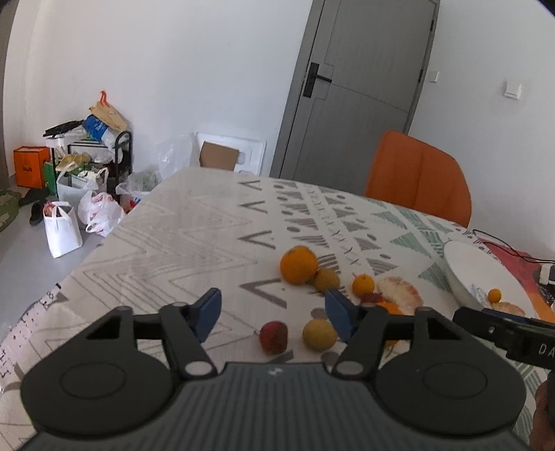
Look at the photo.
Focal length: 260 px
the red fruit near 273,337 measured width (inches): 0.8
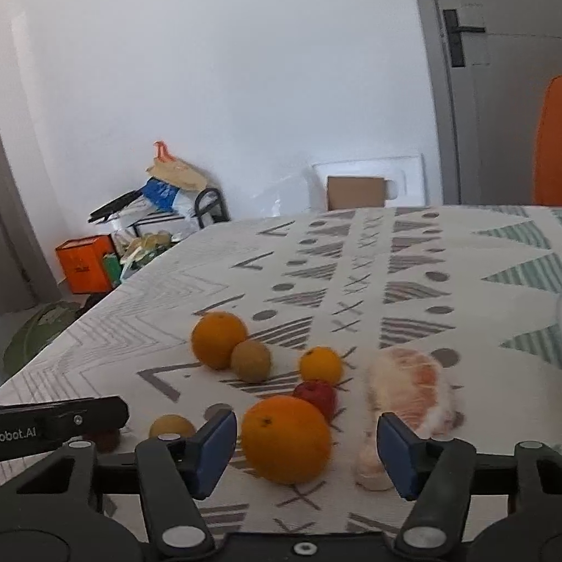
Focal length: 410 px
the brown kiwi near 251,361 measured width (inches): 1.0
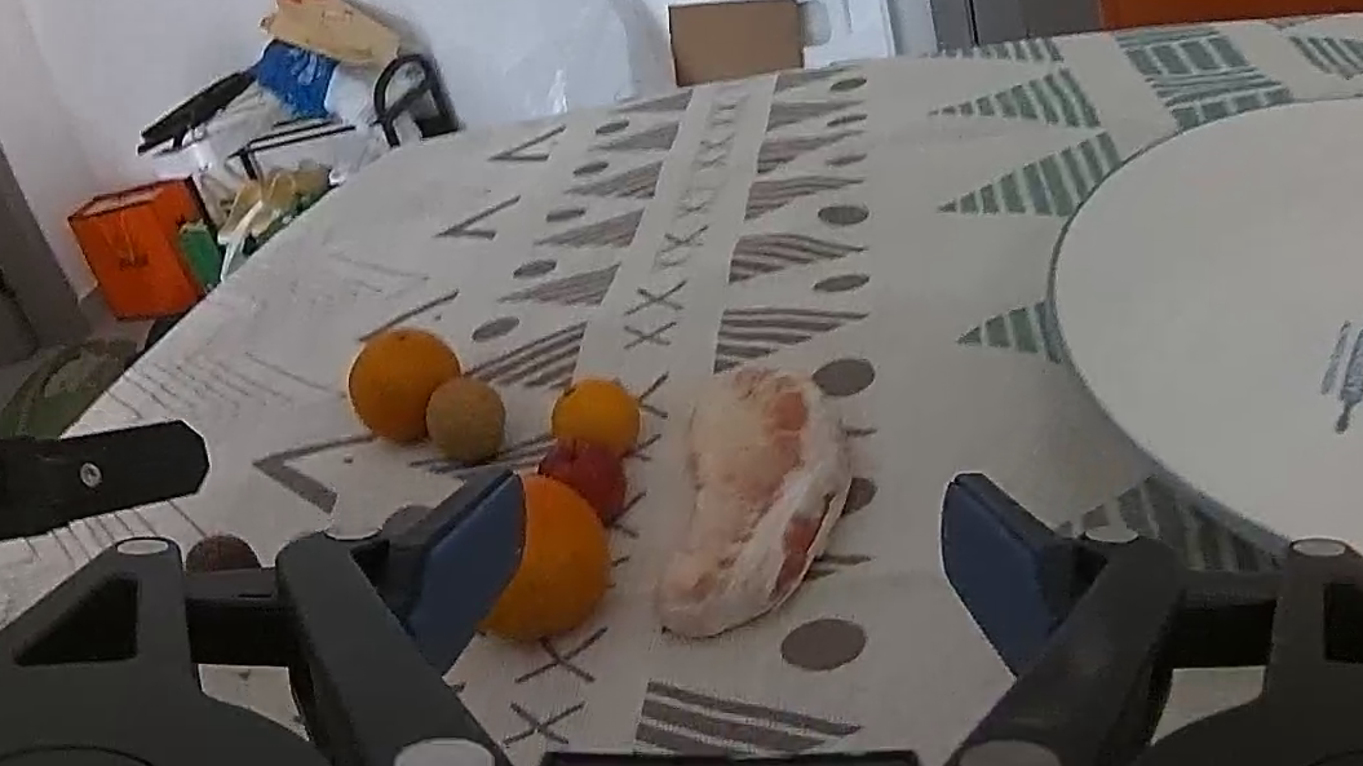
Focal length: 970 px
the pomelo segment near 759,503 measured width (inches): 1.4
